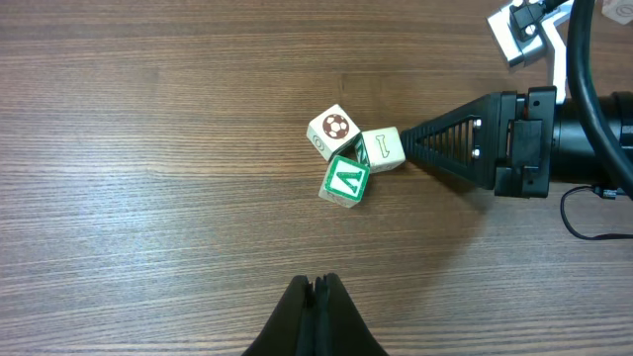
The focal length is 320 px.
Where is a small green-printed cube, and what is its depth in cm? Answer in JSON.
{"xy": [343, 184], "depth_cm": 24.4}
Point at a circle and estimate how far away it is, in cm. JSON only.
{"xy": [334, 123], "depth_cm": 25.4}
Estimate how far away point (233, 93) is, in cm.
28.3
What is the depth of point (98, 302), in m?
0.231
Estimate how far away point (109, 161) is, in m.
0.256
